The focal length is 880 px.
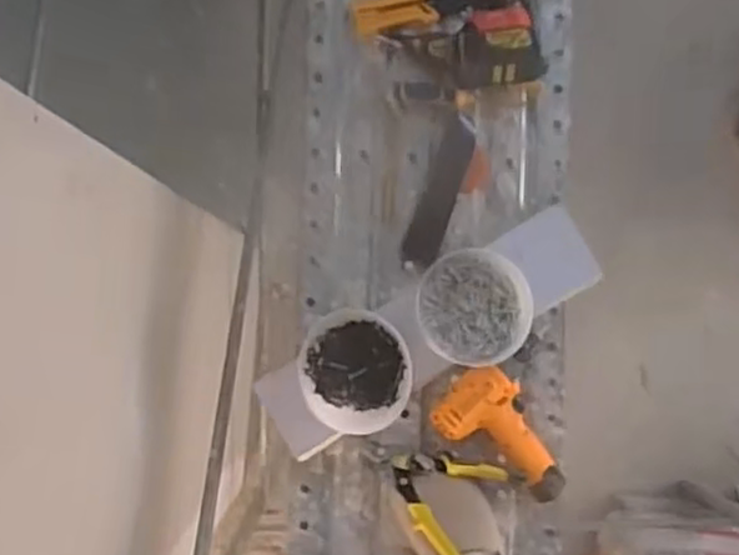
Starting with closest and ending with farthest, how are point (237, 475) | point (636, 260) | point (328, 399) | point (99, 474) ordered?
point (99, 474)
point (328, 399)
point (237, 475)
point (636, 260)

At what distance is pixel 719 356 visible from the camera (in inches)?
97.47

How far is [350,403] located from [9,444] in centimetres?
53.4

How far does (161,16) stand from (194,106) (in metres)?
0.282

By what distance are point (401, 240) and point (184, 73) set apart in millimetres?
1415

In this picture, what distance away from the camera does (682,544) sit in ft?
6.939

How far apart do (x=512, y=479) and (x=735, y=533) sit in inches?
48.87

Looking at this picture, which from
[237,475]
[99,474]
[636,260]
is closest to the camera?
[99,474]

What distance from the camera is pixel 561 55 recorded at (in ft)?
4.093

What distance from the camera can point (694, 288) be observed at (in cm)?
249.1

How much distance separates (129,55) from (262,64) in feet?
2.791

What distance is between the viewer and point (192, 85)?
2.439 metres

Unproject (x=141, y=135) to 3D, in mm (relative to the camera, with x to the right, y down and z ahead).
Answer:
(-615, -383, 2407)

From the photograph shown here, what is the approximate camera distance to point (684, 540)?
212.7cm

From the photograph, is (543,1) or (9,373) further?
(543,1)

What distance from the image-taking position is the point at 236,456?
2268mm

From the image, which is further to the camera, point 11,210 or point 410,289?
point 410,289

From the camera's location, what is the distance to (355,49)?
123.3 centimetres

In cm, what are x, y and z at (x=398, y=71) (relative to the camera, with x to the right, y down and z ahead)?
(4.1, -28.7, 123.0)

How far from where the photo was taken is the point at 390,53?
4.044 feet

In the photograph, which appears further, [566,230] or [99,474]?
[566,230]

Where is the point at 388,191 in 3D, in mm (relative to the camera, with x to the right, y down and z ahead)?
(27, -120, 1234)

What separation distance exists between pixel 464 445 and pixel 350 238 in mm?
333
